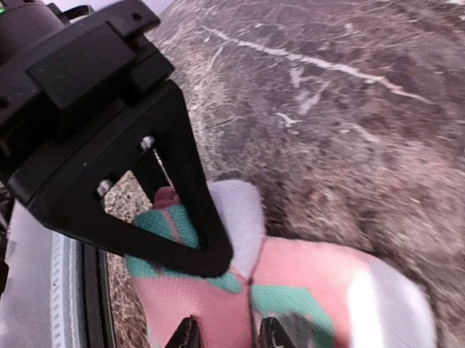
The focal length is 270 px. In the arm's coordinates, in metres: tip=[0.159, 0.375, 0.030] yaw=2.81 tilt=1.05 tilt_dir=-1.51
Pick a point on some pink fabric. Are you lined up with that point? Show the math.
Pink fabric: pixel (317, 306)
Where the gripper would land if lowered vertically: (231, 329)
Offset right in the picture ≈ 0.029 m
Offset up in the picture ≈ 0.007 m
Picture right, in the arm's axes = (cos(yaw), sin(yaw)) = (cos(2.81), sin(2.81)) = (-0.946, 0.326)
Picture up, in the arm's axes = (-sin(yaw), cos(yaw)) = (-0.326, -0.946)
Move = offset right × picture right + offset up × picture up = 0.029 × (-0.946, 0.326) + 0.007 × (-0.326, -0.946) = (-0.030, 0.003) m
New position = tip + move = (0.159, 0.375) + (-0.030, 0.003) = (0.129, 0.378) m
Distance to move = √((-0.030)² + 0.003²) = 0.030 m
Lined up (within 0.02 m)? 0.030 ≥ 0.02, so no
